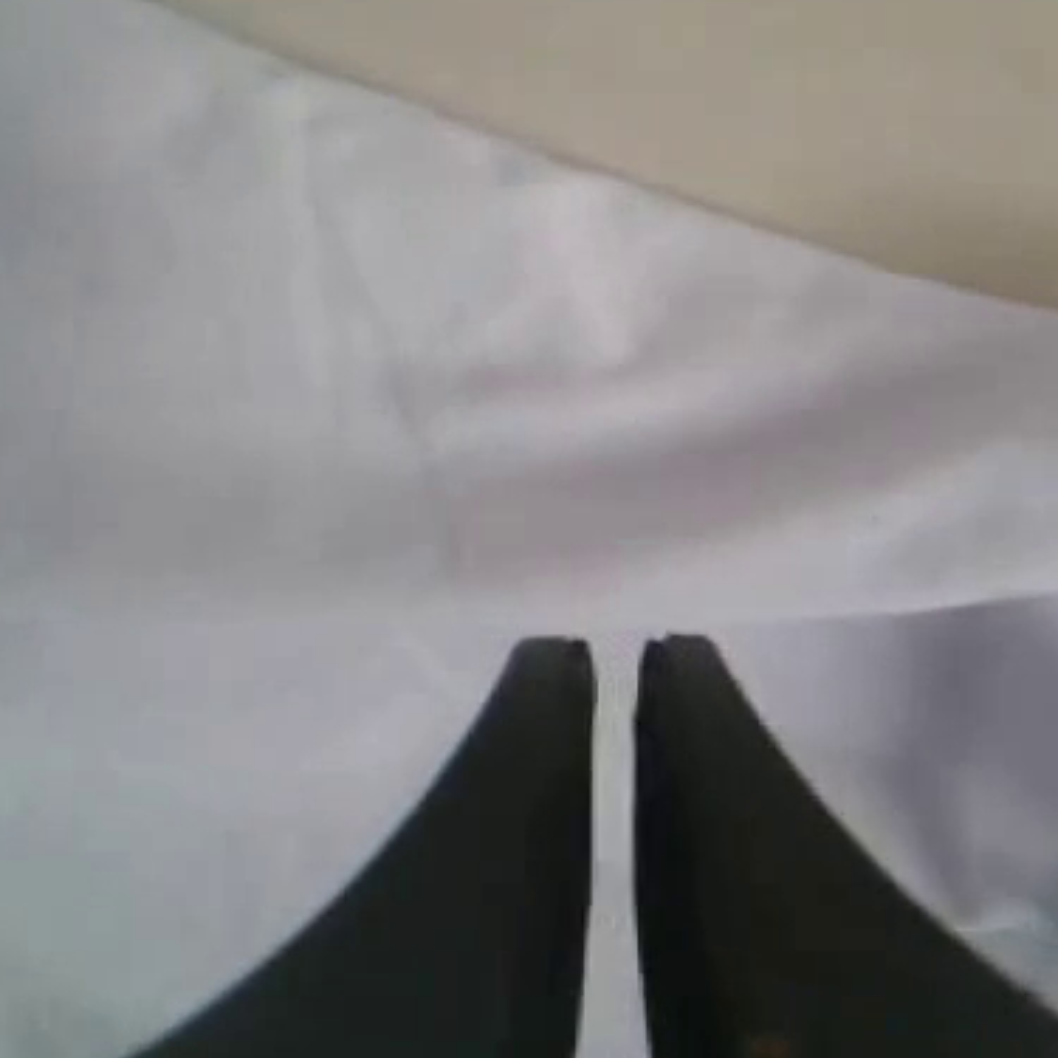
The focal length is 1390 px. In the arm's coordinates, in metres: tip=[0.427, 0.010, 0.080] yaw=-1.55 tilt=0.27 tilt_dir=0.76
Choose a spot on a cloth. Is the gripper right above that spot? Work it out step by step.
Cloth: pixel (184, 393)
Where the gripper would land: (718, 456)
Gap right in the picture ~ -0.092 m
Gap up in the picture ~ 0.005 m
Picture right, in the arm's axes = (cos(yaw), sin(yaw)) = (cos(-1.55), sin(-1.55)) = (0.021, -1.000)
Picture up, in the arm's axes = (-sin(yaw), cos(yaw)) = (1.000, 0.021)
Move = gap right * picture right + gap up * picture up = -0.092 * (0.021, -1.000) + 0.005 * (1.000, 0.021) = (0.003, 0.092) m
New position = tip + move = (0.427, 0.010) + (0.003, 0.092) = (0.430, 0.102) m
Distance to move = sqrt(0.003**2 + 0.092**2) = 0.092 m
Lined up (within 0.02 m)? 0.092 >= 0.02, so no
